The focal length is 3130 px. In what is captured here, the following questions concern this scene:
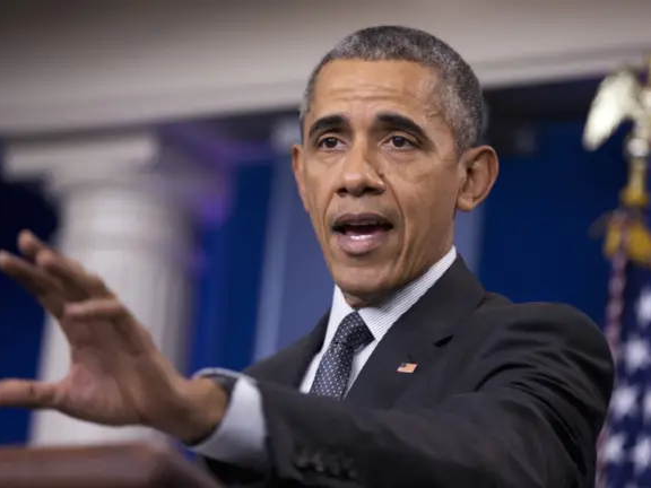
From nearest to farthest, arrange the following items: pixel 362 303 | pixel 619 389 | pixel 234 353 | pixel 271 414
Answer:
pixel 271 414, pixel 362 303, pixel 619 389, pixel 234 353

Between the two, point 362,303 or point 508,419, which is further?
point 362,303

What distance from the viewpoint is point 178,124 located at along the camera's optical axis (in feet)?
43.7

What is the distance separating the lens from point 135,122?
44.0 feet

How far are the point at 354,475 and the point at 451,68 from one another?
1.32m

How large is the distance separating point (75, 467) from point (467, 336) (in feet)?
4.89

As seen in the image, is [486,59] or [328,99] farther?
[486,59]

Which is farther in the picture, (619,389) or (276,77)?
(276,77)

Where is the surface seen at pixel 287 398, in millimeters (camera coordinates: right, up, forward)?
(-37, -149, 3021)

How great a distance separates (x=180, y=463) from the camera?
2.46 m

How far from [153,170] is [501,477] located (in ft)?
34.1

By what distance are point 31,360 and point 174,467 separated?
12385 millimetres

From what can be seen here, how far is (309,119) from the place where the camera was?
4.45m

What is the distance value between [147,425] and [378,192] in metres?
1.37

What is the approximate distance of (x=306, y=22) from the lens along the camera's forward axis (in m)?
12.7

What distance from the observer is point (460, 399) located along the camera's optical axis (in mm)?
3338

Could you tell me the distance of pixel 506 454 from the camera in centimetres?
320

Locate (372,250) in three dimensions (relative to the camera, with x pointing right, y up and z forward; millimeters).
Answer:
(61, -8, 4094)

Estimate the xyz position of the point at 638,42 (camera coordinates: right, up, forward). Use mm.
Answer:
(1147, 741, 11493)

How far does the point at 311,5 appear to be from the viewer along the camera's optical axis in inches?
500

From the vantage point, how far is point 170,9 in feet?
43.9

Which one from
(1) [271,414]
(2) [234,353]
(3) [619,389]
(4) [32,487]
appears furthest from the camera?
(2) [234,353]

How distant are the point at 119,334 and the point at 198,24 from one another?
34.9 ft
